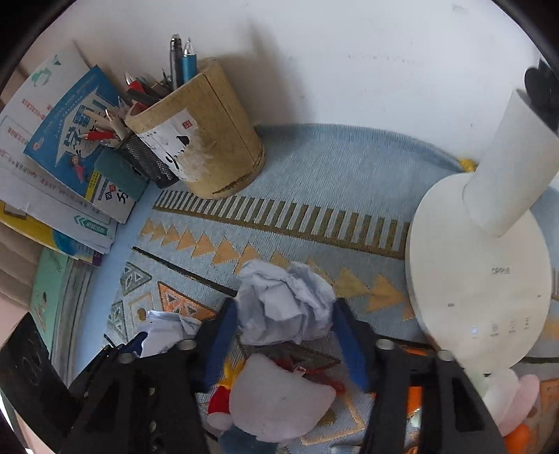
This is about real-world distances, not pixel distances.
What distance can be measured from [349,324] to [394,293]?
32 millimetres

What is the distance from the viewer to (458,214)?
3.26 inches

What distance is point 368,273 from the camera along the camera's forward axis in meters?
0.104

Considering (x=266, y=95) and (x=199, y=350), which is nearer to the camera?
(x=199, y=350)

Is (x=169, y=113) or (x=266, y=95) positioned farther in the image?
(x=266, y=95)

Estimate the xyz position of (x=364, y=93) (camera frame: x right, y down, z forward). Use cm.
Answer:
(6.3, -10.9, 12.2)

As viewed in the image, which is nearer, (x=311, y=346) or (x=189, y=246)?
(x=311, y=346)

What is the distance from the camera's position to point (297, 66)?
0.403 feet

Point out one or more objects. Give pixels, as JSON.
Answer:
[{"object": "white plush toy", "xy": [279, 398]}]

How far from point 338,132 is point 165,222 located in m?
0.157

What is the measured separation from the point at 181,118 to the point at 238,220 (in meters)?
0.080

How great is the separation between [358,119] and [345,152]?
0.042 m

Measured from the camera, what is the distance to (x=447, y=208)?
3.40 inches

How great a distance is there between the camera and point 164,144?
125 mm

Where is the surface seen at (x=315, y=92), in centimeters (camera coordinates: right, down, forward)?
(3.0, -11.9, 14.1)

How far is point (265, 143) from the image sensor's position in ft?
0.538

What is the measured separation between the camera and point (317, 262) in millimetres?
115

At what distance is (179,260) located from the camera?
14.4 cm
